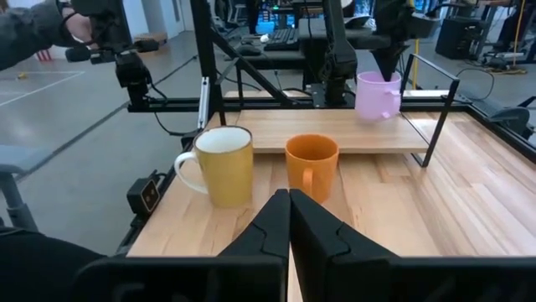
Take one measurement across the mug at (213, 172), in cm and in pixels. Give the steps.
True span: about 13.0 cm
Edge pixels: (213, 128), (213, 204)
Span in pixels = 204 - 128 = 76 px
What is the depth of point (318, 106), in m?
0.774
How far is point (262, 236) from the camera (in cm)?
6.7
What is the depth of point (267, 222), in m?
0.074
